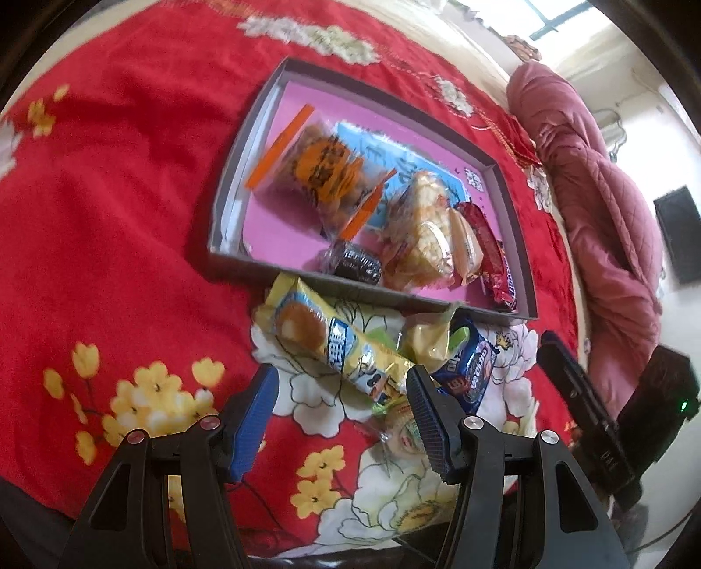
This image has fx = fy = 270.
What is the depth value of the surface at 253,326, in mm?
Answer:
Approx. 141 millimetres
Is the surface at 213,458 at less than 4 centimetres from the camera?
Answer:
No
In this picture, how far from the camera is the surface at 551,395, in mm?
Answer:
Approx. 282 millimetres
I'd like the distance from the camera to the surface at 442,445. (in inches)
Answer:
Approx. 2.8 inches
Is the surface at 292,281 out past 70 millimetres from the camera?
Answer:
Yes
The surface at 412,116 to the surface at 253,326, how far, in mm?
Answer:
Approx. 277 millimetres
